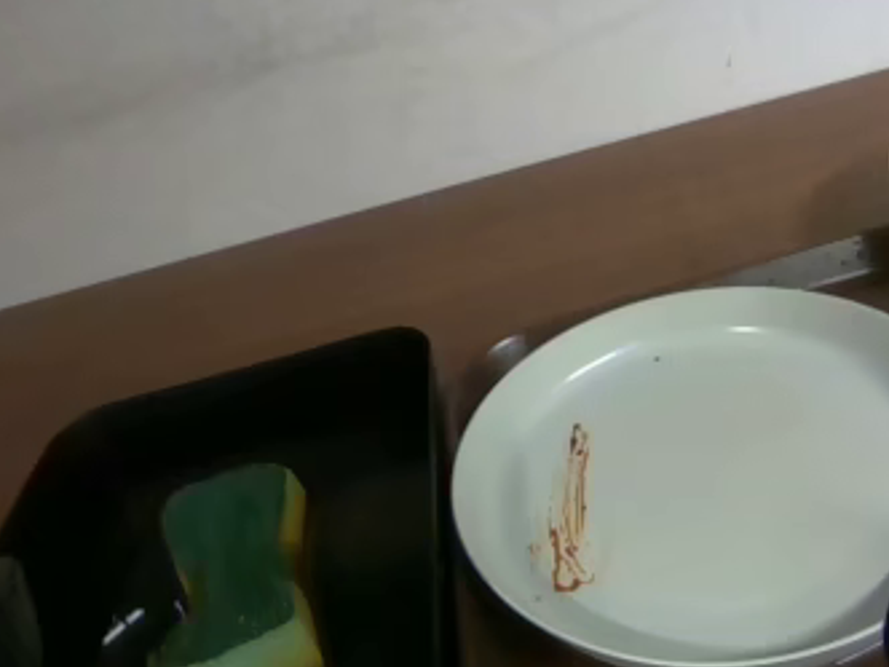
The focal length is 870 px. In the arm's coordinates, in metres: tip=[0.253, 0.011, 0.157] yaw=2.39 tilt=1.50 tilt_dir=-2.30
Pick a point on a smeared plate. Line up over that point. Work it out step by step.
Smeared plate: pixel (777, 421)
Spot straight below the gripper: below the image
Gap right in the image ≈ 0.077 m
Gap up in the image ≈ 0.199 m
Image right, in the arm's axes = (cos(yaw), sin(yaw)) = (cos(2.39), sin(2.39)) = (-0.731, 0.683)
Image up, in the arm's axes = (-sin(yaw), cos(yaw)) = (-0.683, -0.731)
Move = gap right × image right + gap up × image up = 0.077 × (-0.731, 0.683) + 0.199 × (-0.683, -0.731) = (-0.192, -0.093) m
Goal = tip + move = (0.253, 0.011) + (-0.192, -0.093) = (0.061, -0.082) m
Length of the move = √((-0.192)² + (-0.093)²) = 0.213 m
Lined up before moving (within 0.02 m)? 0.213 ≥ 0.02, so no
